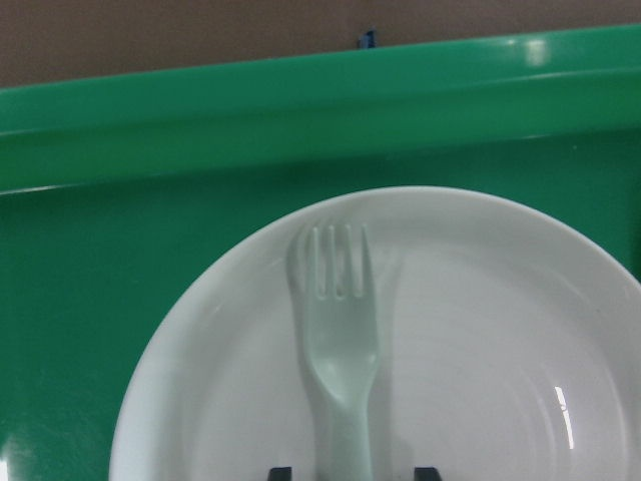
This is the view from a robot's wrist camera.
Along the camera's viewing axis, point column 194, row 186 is 6.4 inches out.
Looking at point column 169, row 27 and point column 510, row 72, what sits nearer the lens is point column 510, row 72.
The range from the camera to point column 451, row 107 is 5.7 inches.
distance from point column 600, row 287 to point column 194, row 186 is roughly 5.5 inches
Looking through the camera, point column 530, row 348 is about 6.3 inches away.
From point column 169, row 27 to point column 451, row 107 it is 4.0 inches.
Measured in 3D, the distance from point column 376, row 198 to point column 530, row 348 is 3.0 inches.
